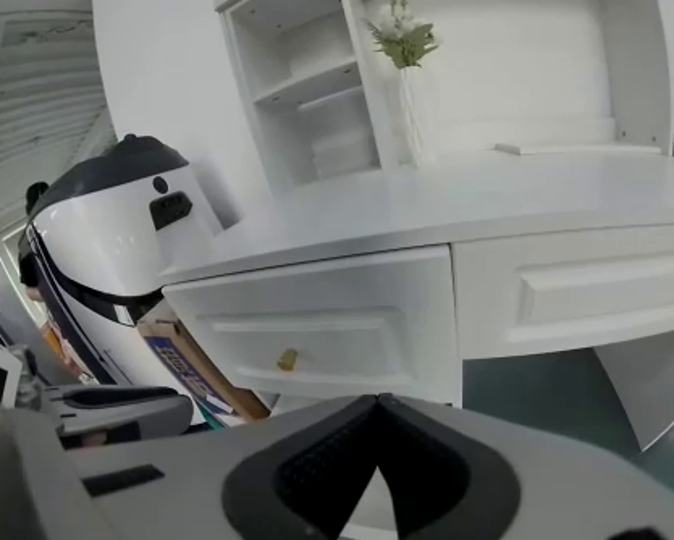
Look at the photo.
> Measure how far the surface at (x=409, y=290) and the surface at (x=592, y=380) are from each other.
971 millimeters.
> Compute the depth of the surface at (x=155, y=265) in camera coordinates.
608 millimeters.
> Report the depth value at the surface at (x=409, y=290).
199 millimeters.
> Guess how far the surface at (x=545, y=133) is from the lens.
504 millimeters.
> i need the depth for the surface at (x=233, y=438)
67 millimeters.
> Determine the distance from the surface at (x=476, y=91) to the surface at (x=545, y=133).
242 millimeters.
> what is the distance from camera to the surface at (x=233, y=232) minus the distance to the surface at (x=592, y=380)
-118 millimeters.
